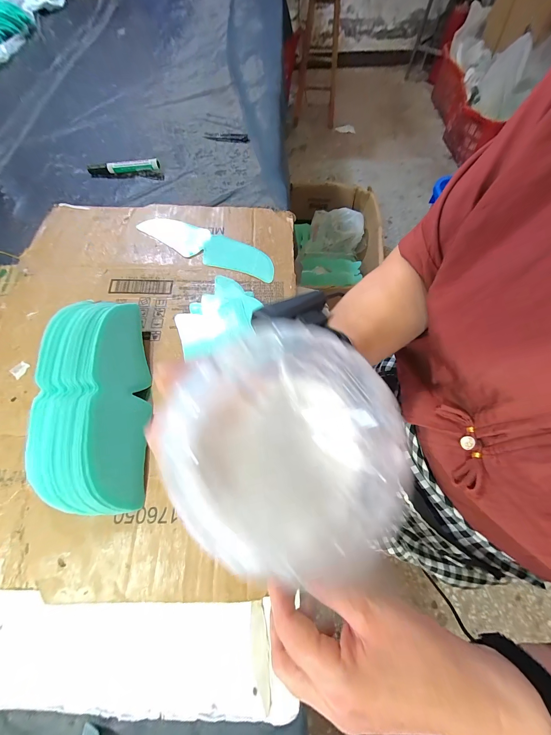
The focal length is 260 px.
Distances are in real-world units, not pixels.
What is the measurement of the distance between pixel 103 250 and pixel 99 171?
0.229 meters

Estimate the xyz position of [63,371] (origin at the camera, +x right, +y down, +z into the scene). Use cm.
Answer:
(-22.5, 0.5, 27.1)

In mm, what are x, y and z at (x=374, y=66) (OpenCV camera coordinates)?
(692, -2101, 1783)

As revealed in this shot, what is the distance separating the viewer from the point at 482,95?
127.2 centimetres

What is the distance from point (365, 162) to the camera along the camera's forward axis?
5.148ft

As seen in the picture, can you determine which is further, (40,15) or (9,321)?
(40,15)

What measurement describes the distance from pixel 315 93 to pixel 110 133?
184.3 centimetres

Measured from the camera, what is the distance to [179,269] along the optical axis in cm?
38.3

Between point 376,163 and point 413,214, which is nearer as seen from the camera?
point 413,214

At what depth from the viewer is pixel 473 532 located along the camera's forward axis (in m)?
0.259

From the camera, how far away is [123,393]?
288 millimetres

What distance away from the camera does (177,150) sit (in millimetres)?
513

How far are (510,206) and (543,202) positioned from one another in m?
0.015

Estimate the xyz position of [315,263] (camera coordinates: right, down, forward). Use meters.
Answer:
(0.156, -0.410, 1.006)

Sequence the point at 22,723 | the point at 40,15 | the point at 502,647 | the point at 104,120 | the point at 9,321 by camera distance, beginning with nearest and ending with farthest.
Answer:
the point at 502,647 < the point at 22,723 < the point at 9,321 < the point at 104,120 < the point at 40,15

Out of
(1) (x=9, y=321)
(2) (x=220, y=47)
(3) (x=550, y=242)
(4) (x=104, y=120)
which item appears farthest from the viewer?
(2) (x=220, y=47)

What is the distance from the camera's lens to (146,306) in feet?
1.180

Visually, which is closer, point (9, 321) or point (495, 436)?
point (495, 436)

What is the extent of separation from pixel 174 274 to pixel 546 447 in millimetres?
428

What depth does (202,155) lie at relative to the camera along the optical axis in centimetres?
51.3

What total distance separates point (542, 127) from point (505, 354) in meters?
0.122

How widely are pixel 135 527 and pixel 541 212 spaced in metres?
0.397

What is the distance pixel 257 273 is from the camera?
14.99 inches
